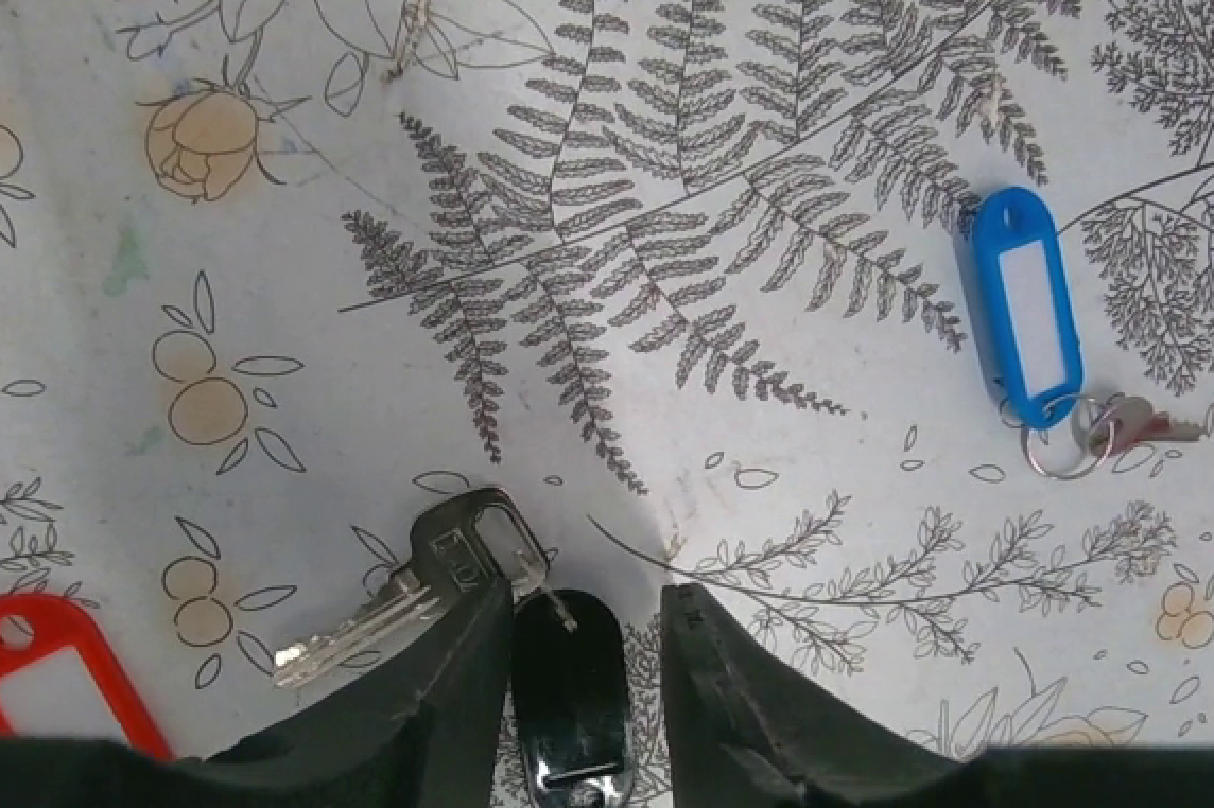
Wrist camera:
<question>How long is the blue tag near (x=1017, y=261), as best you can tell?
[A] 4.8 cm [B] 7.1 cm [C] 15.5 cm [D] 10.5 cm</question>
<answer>A</answer>
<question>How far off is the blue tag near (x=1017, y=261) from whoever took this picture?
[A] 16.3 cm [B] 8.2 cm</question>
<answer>A</answer>
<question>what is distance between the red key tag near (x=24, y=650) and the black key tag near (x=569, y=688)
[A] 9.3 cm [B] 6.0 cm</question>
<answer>A</answer>
